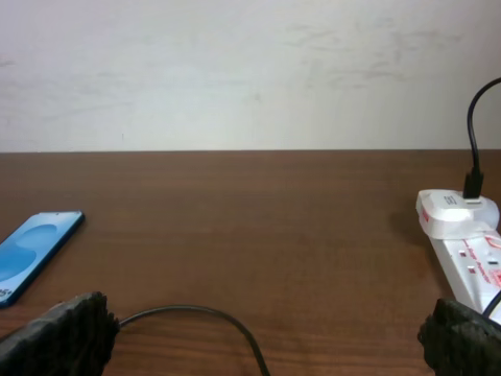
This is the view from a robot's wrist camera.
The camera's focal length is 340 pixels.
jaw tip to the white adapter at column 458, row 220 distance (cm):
29.9
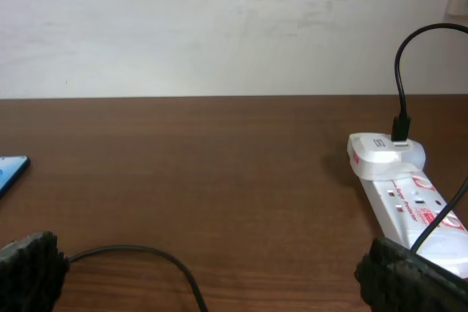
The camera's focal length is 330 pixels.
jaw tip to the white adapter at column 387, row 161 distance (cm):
29.7
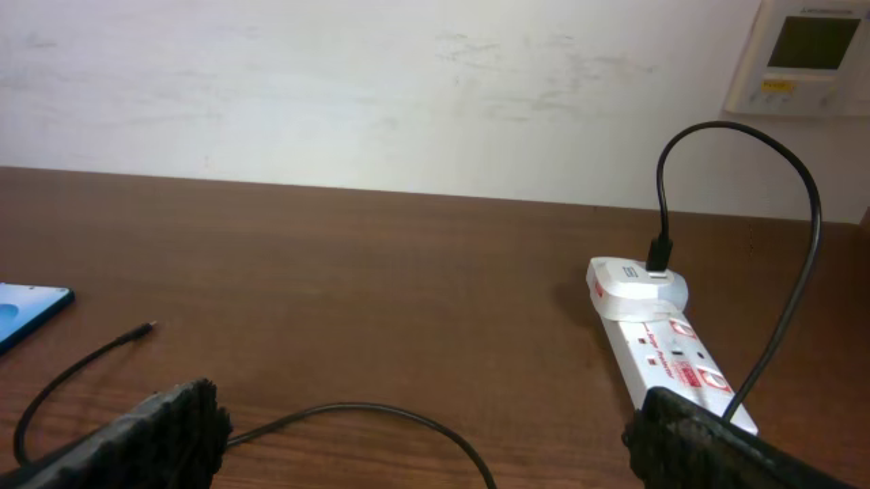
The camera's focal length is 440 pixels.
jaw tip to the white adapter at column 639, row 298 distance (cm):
29.8
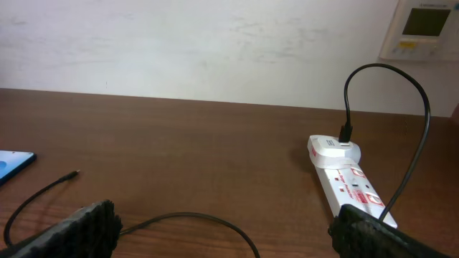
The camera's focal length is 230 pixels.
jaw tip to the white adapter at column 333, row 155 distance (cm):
29.6
